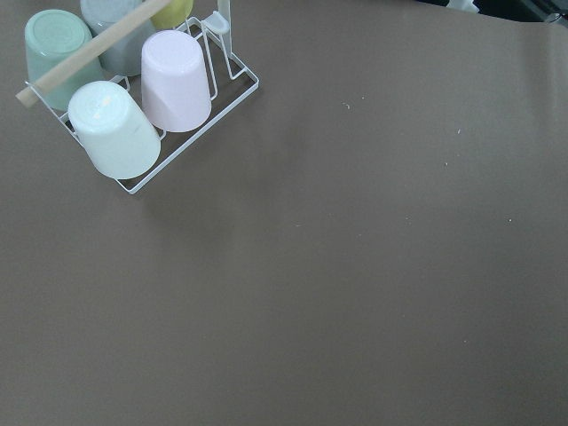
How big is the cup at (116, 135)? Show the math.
Physical size ~ 10.2 cm
Opposite edges: (83, 86), (142, 173)
Apparent size = sqrt((142 - 83)**2 + (173 - 86)**2) = 105 px
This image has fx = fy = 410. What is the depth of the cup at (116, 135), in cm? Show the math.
Depth = focal length * physical size / apparent size = 410 * 10.2 / 105 = 39.8 cm
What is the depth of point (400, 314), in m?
0.531
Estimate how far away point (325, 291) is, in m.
0.526
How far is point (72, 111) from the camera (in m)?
0.374
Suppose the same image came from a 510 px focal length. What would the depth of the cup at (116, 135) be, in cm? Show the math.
Depth = focal length * physical size / apparent size = 510 * 10.2 / 105 = 49.5 cm
